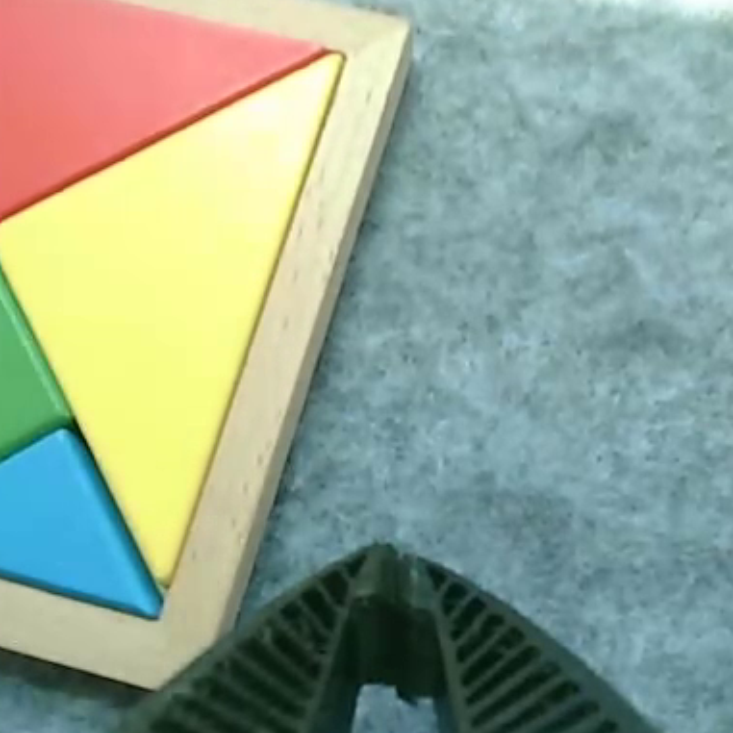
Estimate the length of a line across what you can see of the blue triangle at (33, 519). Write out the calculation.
Actual size ≈ 2.3 cm
Edge pixels: (17, 579), (58, 431)
Size in the image = sqrt((58 - 17)^2 + (579 - 431)^2) = 154 px
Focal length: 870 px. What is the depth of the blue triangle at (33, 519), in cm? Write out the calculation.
Depth = focal length * actual size / size in the image = 870 * 2.3 / 154 = 13.0 cm
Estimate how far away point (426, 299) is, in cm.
14.8
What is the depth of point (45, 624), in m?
0.130
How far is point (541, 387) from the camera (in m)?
0.144
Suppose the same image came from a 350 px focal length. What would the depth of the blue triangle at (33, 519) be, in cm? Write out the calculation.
Depth = focal length * actual size / size in the image = 350 * 2.3 / 154 = 5.2 cm
